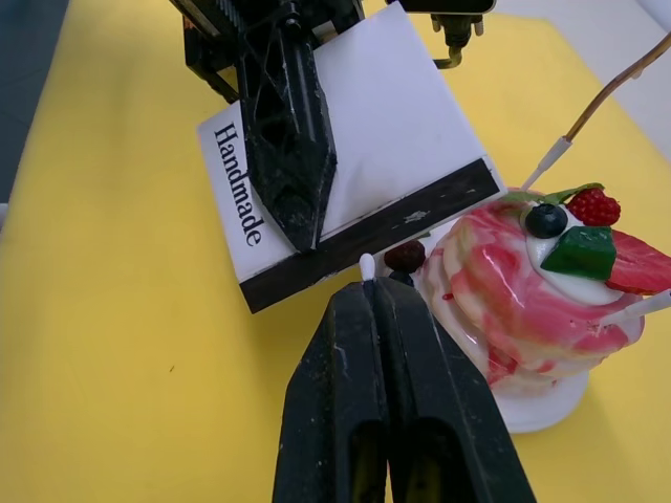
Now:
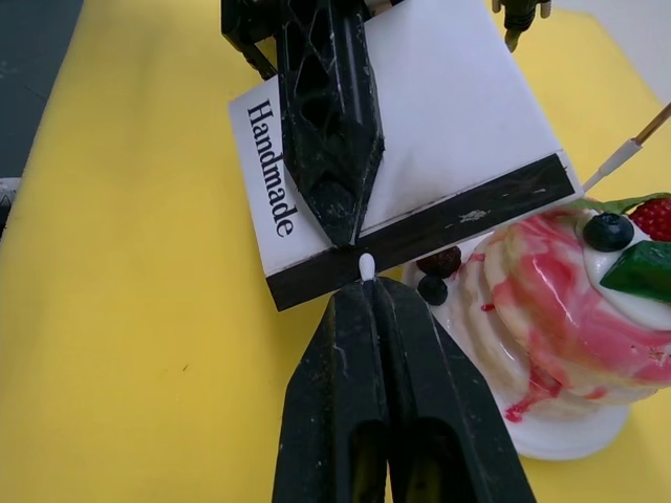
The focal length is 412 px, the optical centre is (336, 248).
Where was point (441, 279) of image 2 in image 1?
[408, 274]
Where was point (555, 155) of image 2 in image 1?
[481, 160]
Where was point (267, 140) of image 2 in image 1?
[234, 160]
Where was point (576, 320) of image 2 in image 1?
[521, 300]
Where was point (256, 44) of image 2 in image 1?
[218, 73]
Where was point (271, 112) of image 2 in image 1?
[235, 134]
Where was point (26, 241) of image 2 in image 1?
[16, 259]
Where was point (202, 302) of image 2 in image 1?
[186, 307]
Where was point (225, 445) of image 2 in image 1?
[213, 436]
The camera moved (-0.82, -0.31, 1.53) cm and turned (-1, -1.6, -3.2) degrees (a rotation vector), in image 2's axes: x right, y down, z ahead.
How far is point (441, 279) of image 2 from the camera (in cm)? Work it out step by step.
In image 1: (408, 274)
Lens distortion: small
With the camera's turn undone = (408, 274) rotated by (1, 1.6, 3.2) degrees = (418, 271)
Shift in x = 418 - 441 = -23 px
Pixels from centre = 418 - 336 = 82 px
Depth = (focal length * move right - pixels from centre * move ahead) / shift = (412 * (-0.82) - 82 * 1.53) / (-23) = (-337.84 - 125.46) / (-23) = -463.3 / (-23) = 20.1 cm
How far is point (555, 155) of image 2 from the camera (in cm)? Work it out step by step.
In image 1: (481, 160)
Lens distortion: small
With the camera's turn undone = (481, 160) rotated by (1, 1.6, 3.2) degrees = (500, 160)
Shift in x = 500 - 555 = -55 px
Pixels from centre = 500 - 336 = 164 px
Depth = (focal length * move right - pixels from centre * move ahead) / shift = (412 * (-0.82) - 164 * 1.53) / (-55) = (-337.84 - 250.92) / (-55) = -588.76 / (-55) = 10.7 cm
